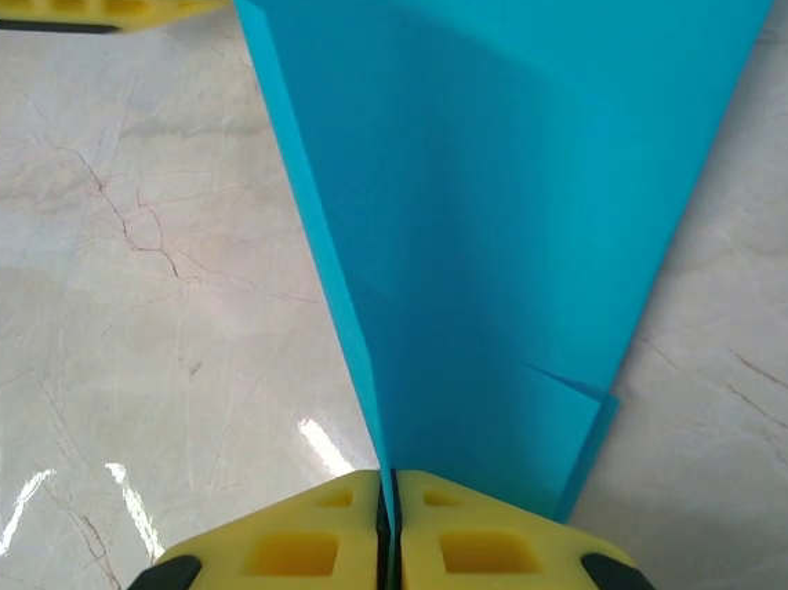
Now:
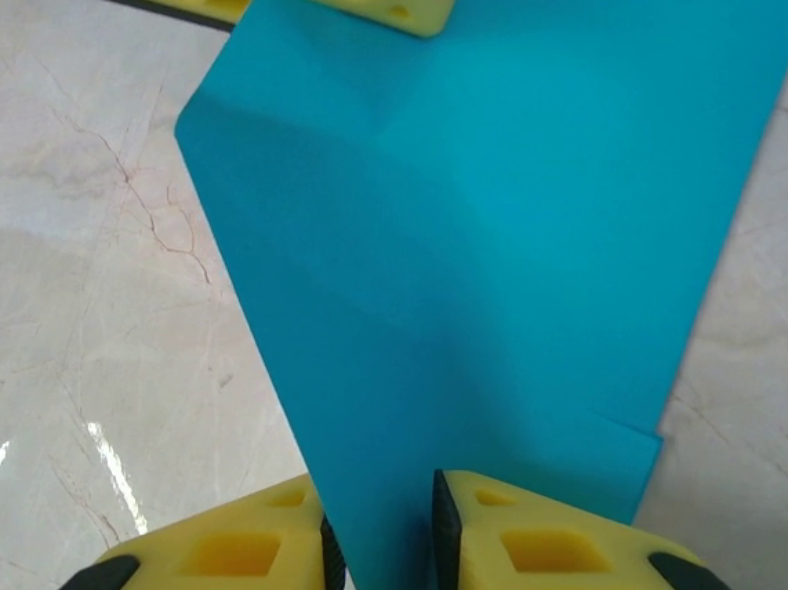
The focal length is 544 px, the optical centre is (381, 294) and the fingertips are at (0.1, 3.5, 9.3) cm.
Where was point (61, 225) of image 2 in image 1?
[41, 239]
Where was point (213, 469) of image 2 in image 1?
[186, 457]
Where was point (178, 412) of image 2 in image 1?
[152, 405]
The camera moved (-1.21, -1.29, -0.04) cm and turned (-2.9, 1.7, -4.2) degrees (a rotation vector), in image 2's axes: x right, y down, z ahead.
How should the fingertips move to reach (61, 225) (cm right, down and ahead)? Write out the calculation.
In image 1: (41, 239)
Lens distortion: small
Corrected for the turn = (41, 239) rotated by (2.9, -1.7, 4.2) degrees = (22, 184)
Disparity in y = 184 - 225 = -41 px
Pixels from centre = 184 - 294 = -110 px
Depth = (focal length * move down - pixels from centre * move ahead) / disparity = (544 * (-1.29) - (-110) * (-0.04)) / (-41) = (-701.76 - 4.4) / (-41) = -706.16 / (-41) = 17.2 cm
Right of the camera = (x - centre x) * depth / focal length = (61 - 381) * 17.2 / 544 = -10.1 cm
Down from the camera = (y - centre y) * depth / focal length = (225 - 294) * 17.2 / 544 = -2.2 cm
From the fingertips = (right, down, depth) - fingertips = (-10.1, -2.2, 17.2) - (0.1, 3.5, 9.3) = (-10.2, -5.7, 7.9) cm
Between the fingers? no
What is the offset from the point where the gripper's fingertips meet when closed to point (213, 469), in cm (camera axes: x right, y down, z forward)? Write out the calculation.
In image 1: (186, 457)
Lens distortion: small
Corrected for the turn = (186, 457) rotated by (2.9, -1.7, 4.2) degrees = (160, 414)
Disparity in y = 414 - 469 = -55 px
Pixels from centre = 414 - 294 = 120 px
Depth = (focal length * move down - pixels from centre * move ahead) / disparity = (544 * (-1.29) - 120 * (-0.04)) / (-55) = (-701.76 - (-4.8)) / (-55) = -696.96 / (-55) = 12.7 cm
Right of the camera = (x - centre x) * depth / focal length = (213 - 381) * 12.7 / 544 = -3.9 cm
Down from the camera = (y - centre y) * depth / focal length = (469 - 294) * 12.7 / 544 = 4.1 cm
From the fingertips = (right, down, depth) - fingertips = (-3.9, 4.1, 12.7) - (0.1, 3.5, 9.3) = (-4.0, 0.6, 3.4) cm
Between the fingers? no
